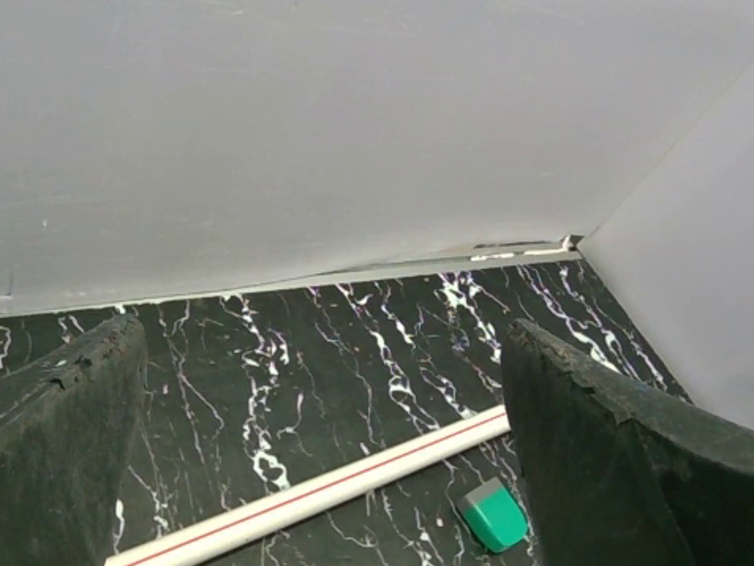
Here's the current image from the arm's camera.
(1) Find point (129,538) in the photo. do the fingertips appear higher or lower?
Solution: higher
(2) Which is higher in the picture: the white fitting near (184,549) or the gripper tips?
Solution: the gripper tips
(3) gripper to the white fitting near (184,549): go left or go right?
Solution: left
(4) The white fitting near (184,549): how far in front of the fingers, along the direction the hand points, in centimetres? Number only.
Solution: 5.7
